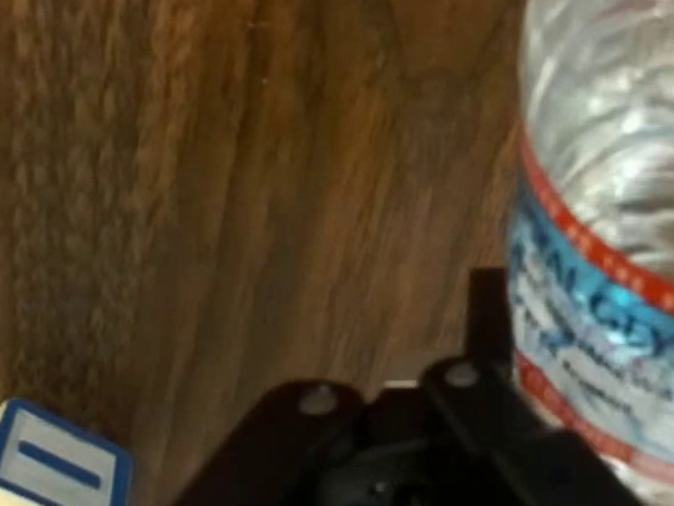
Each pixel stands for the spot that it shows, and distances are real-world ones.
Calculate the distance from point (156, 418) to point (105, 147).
Estimated: 65 mm.

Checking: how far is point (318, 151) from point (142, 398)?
They're about 69 mm apart.

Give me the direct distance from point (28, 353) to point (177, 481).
Just about 47 mm.

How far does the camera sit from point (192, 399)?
Looks like 217 mm.

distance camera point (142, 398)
I'd say 215 mm.

